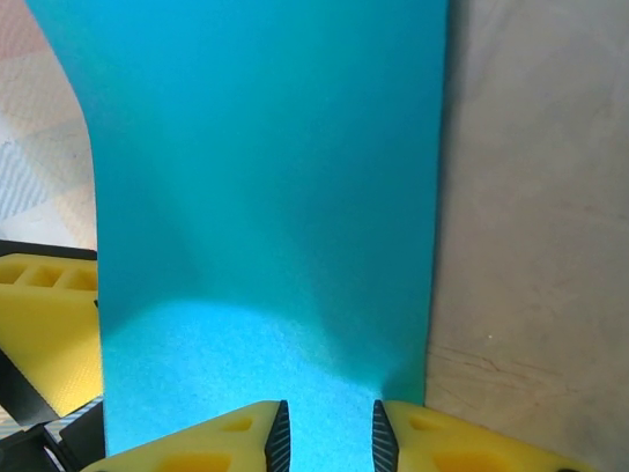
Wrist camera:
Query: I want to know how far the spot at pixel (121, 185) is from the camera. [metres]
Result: About 0.106 m.
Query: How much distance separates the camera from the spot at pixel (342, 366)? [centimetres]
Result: About 9.0 cm.
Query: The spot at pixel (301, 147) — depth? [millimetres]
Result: About 68 mm.
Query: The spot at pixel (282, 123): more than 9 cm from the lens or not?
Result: No.
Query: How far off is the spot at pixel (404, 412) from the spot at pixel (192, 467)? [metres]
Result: About 0.037 m.
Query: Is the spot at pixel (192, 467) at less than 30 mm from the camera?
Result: No.
